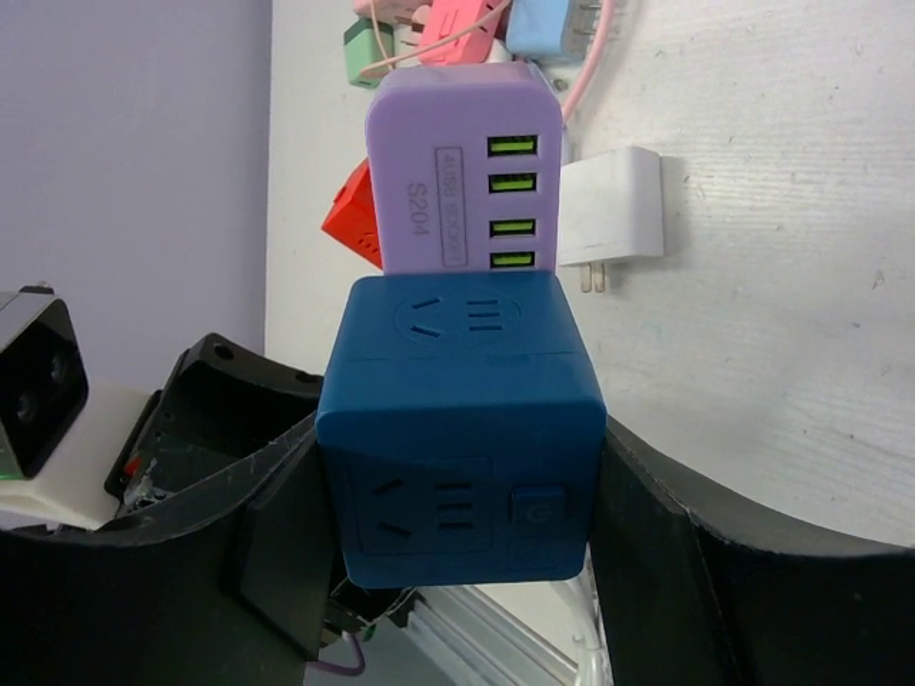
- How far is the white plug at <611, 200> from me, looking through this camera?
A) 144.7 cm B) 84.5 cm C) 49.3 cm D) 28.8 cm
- D)
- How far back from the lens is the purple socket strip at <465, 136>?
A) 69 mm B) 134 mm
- B)
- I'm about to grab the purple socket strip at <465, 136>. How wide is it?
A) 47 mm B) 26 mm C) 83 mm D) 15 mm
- A)
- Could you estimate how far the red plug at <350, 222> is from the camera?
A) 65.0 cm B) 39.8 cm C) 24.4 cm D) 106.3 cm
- B)
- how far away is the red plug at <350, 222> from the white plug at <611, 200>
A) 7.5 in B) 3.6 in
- A)
